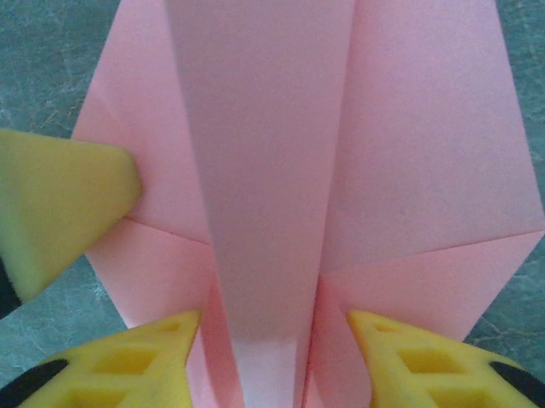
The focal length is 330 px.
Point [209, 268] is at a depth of 9.6 cm.
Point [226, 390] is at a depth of 9.4 cm.
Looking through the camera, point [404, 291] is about 8.5 cm away.
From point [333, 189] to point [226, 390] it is 6.4 cm.
